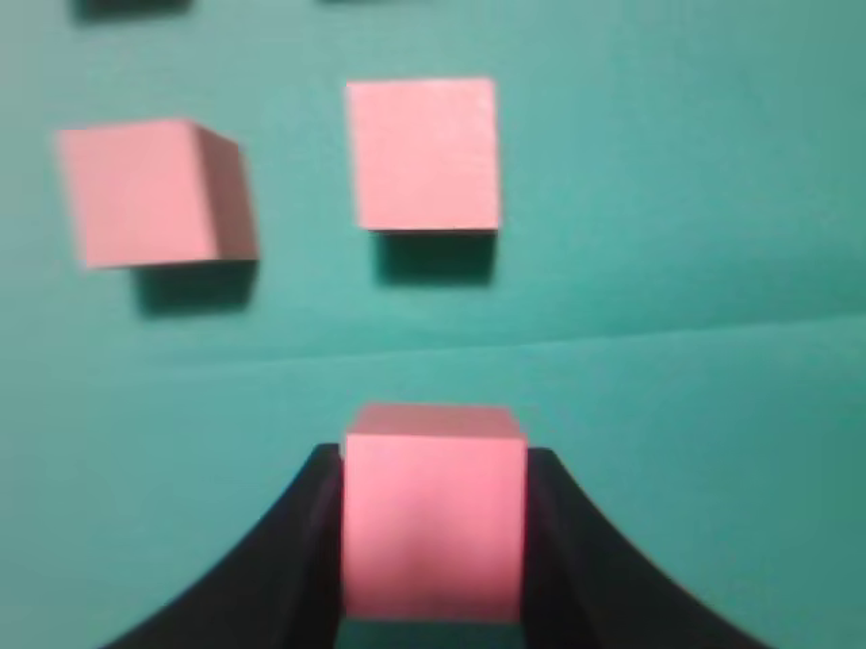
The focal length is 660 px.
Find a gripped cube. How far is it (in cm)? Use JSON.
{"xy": [435, 487], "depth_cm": 10.6}
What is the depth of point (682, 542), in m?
0.17
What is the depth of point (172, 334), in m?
0.17
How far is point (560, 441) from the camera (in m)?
0.17
